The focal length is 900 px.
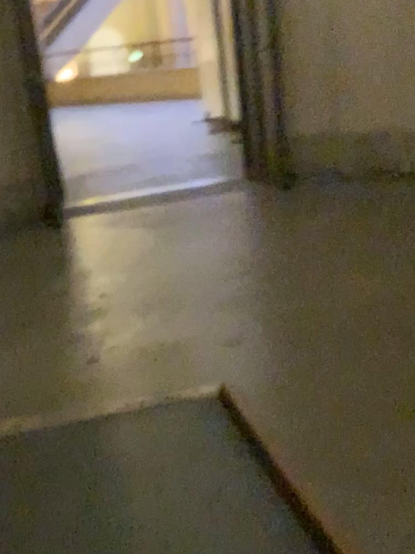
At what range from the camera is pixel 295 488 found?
2394 millimetres

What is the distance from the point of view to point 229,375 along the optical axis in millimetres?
3507

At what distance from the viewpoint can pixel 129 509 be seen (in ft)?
7.99

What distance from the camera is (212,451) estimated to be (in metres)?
2.77

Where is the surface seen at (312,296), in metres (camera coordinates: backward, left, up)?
(-4.32, -0.50, -0.10)

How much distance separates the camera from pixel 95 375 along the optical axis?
366cm

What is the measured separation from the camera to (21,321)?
4.44 meters

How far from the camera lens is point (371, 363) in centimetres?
347

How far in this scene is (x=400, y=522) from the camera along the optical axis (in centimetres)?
240

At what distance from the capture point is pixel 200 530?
2.26 m

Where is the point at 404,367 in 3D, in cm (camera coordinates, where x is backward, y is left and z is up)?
(-340, -74, -34)
